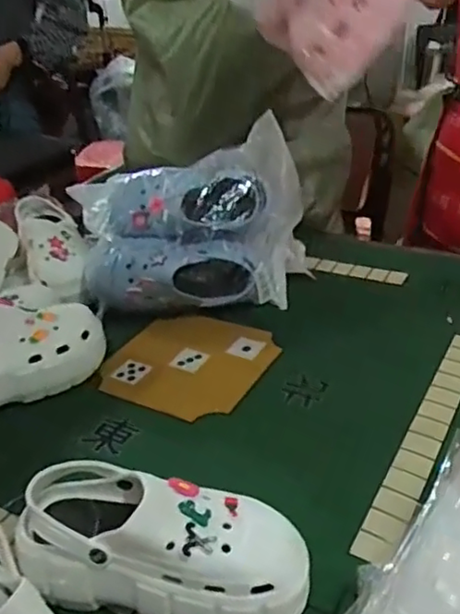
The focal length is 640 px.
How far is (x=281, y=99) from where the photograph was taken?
44.96 inches

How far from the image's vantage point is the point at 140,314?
92.2 centimetres

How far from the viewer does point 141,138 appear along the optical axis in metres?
1.271

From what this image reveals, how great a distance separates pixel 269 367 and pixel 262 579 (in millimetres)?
379

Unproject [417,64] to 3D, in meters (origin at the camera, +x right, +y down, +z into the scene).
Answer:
(0.676, -0.873, 2.296)

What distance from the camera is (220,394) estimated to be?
81.1 centimetres

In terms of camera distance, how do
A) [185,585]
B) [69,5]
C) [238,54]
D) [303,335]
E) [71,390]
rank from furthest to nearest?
[69,5] → [238,54] → [303,335] → [71,390] → [185,585]

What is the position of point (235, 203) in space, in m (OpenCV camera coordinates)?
(0.007, -0.146, 0.900)

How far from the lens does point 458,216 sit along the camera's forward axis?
107.7 cm

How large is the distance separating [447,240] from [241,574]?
782mm

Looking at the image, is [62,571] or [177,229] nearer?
[62,571]

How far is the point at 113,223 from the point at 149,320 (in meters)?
0.150

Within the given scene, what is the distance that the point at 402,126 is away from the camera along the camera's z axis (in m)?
1.972

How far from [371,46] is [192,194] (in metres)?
0.302

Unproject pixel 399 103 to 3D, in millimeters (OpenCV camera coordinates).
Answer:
(623, -746, 2342)

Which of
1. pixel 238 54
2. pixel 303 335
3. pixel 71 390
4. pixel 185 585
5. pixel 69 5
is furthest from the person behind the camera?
pixel 69 5

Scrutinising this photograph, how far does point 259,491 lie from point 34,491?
1.329 ft

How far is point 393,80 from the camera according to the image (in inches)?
91.65

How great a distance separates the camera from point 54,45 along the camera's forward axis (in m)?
1.628

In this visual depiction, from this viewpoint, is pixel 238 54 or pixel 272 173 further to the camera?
pixel 238 54

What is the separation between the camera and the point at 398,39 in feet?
7.489

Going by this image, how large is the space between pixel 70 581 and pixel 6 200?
2.873ft
